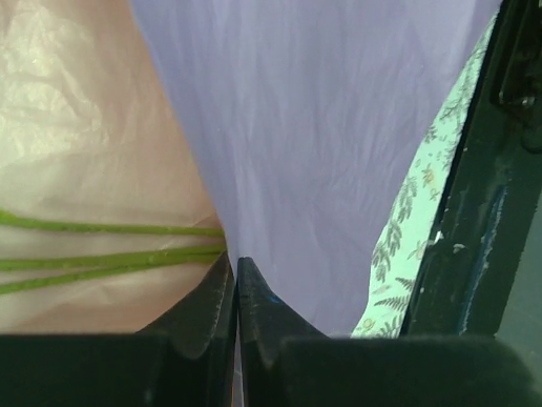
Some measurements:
How far from the camera would you say pixel column 476, row 221 is? (Unit: mm)
Answer: 378 millimeters
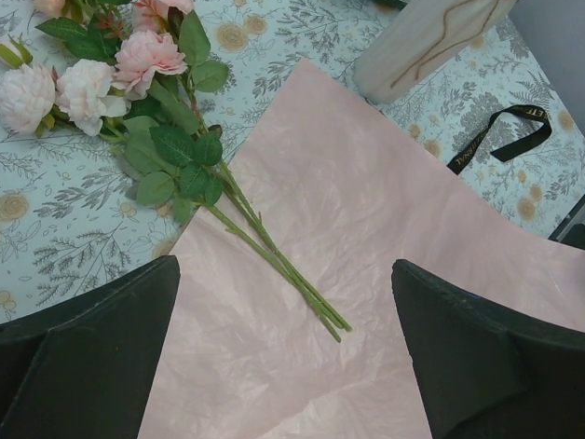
How far from the camera would you say pixel column 310, row 95 is? (Unit: mm)
Answer: 490 millimeters
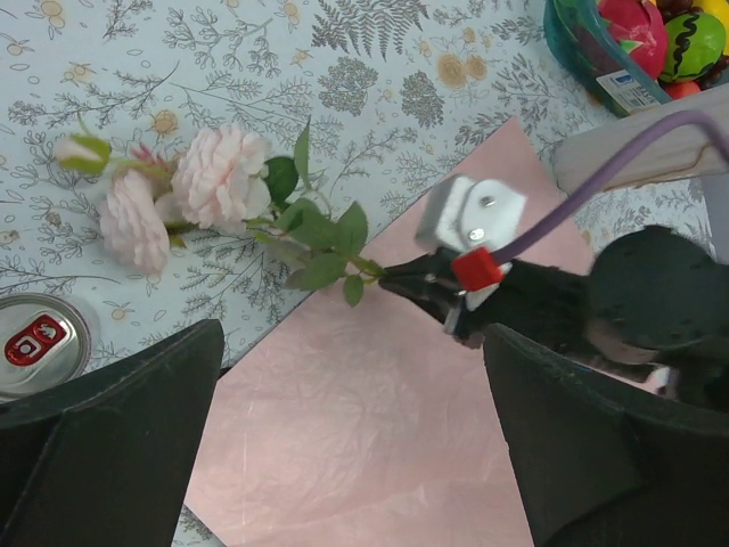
How far from the camera would you say pixel column 58, row 336 is? (Unit: mm)
Answer: 209 millimeters
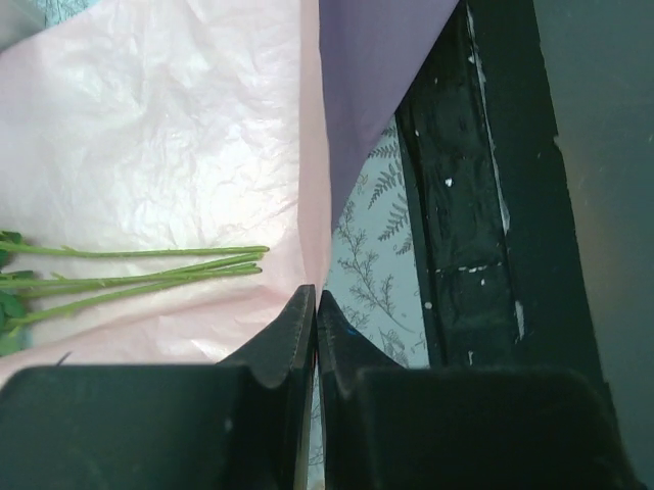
How far from the camera would you say pixel column 429, row 152 is? (Unit: mm)
Answer: 350 millimeters
